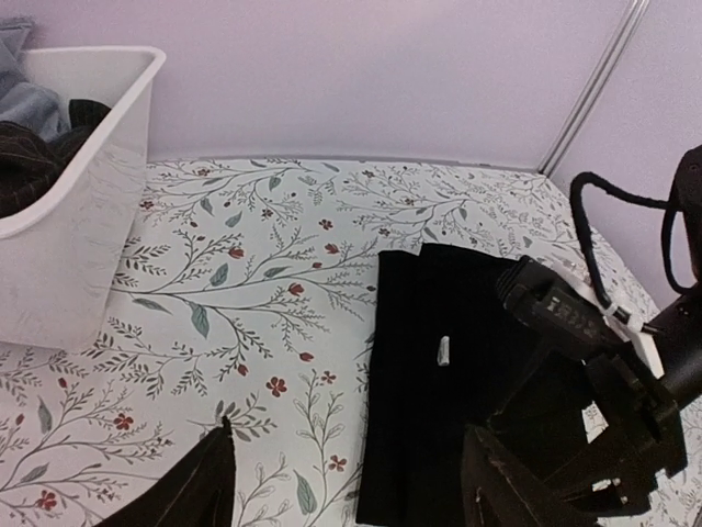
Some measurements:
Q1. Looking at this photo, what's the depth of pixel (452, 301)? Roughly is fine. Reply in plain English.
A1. Its depth is about 393 mm.

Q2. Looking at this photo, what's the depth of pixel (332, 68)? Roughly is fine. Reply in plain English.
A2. 462 mm, roughly.

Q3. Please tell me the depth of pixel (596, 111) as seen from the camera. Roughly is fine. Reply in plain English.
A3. Close to 680 mm.

